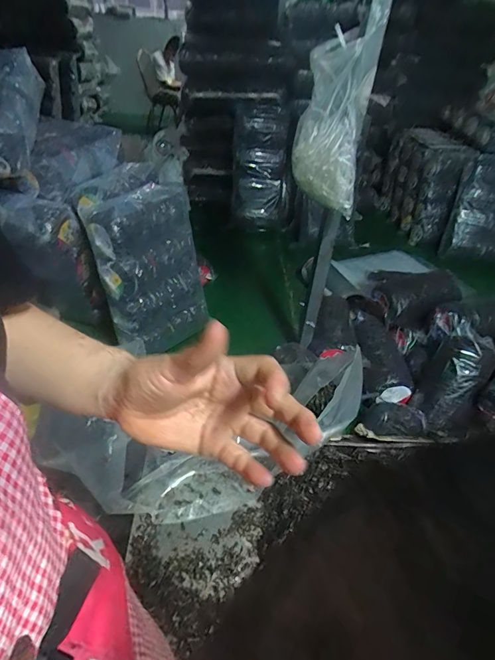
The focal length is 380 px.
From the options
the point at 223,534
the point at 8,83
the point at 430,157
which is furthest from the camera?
the point at 430,157

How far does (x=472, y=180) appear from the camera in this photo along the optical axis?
6.689 feet

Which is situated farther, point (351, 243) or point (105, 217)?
point (351, 243)

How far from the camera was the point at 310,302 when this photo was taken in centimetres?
178.5

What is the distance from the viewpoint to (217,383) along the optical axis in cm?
28.5

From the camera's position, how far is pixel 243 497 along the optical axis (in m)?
0.79

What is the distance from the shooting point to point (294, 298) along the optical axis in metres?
2.41

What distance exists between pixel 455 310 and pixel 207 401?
1.62 m

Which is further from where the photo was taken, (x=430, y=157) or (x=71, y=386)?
(x=430, y=157)

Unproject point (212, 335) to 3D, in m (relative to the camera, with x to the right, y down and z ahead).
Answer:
(-0.021, 0.003, 0.227)

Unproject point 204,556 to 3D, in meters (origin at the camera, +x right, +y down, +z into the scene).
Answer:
(-0.078, 0.414, 0.699)

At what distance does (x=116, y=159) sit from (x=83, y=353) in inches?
62.83

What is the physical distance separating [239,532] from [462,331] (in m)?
1.17

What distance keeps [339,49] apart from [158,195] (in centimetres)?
82.1

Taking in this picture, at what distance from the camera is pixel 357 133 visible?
113.3cm

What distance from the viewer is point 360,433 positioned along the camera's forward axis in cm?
88.8

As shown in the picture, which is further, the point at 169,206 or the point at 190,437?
the point at 169,206

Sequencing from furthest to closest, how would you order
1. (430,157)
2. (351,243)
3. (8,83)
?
(351,243) > (430,157) > (8,83)

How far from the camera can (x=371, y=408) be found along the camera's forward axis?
1629 millimetres

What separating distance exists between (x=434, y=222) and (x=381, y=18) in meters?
1.78

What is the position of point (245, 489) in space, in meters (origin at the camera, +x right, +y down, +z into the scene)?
(-0.003, 0.334, 0.801)

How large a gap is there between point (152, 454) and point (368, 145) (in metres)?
2.30

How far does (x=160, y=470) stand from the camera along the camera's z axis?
80.3cm
